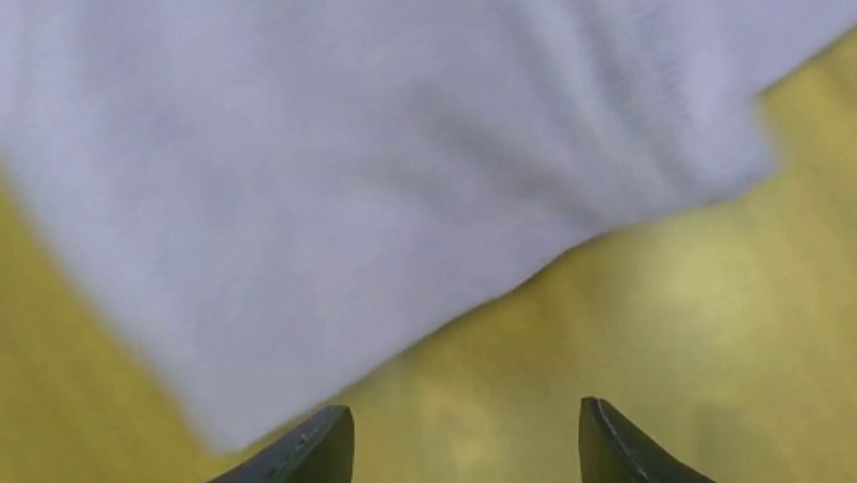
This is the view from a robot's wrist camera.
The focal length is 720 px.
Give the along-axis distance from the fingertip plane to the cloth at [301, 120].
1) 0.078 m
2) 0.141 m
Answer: 1)
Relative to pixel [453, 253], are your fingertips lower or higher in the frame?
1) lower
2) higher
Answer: 1)
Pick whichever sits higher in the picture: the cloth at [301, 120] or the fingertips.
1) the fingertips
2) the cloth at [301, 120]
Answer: 2)
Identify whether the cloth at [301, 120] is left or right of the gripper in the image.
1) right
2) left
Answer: 2)
